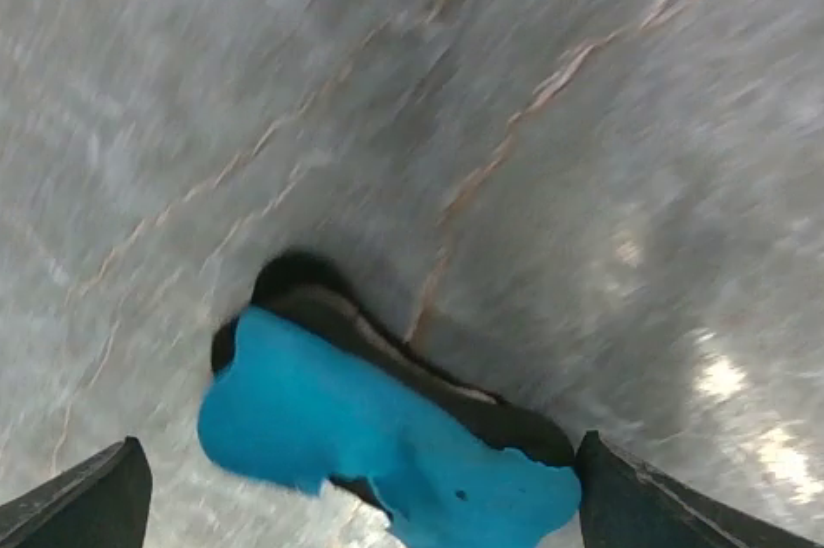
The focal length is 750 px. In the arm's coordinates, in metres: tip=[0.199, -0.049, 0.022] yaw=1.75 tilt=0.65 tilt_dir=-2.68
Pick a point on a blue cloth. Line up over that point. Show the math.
Blue cloth: pixel (309, 420)
Where the gripper would land: (361, 456)
Offset right in the picture ≈ -0.008 m
Offset up in the picture ≈ 0.010 m
Picture right, in the arm's axes = (cos(yaw), sin(yaw)) = (cos(1.75), sin(1.75)) = (-0.178, 0.984)
Picture up, in the arm's axes = (-sin(yaw), cos(yaw)) = (-0.984, -0.178)
Move = offset right * picture right + offset up * picture up = -0.008 * (-0.178, 0.984) + 0.010 * (-0.984, -0.178) = (-0.008, -0.010) m
Goal = tip + move = (0.199, -0.049) + (-0.008, -0.010) = (0.191, -0.059) m
Length of the move = sqrt((-0.008)^2 + (-0.010)^2) = 0.013 m
Lined up already (within 0.02 m)? 0.013 < 0.02, so yes
